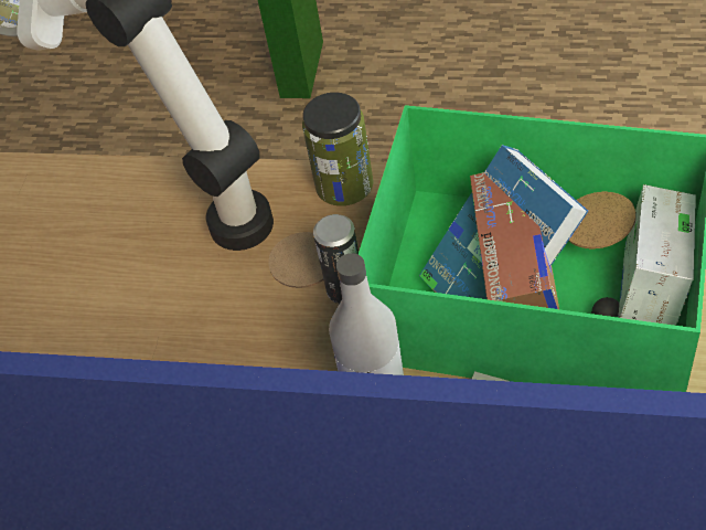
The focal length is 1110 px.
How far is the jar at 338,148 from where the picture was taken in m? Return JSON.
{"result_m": 1.51}
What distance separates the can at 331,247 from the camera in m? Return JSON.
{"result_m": 1.40}
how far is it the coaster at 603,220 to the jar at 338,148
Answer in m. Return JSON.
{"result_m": 0.37}
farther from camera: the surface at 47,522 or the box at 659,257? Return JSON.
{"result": "box at 659,257"}
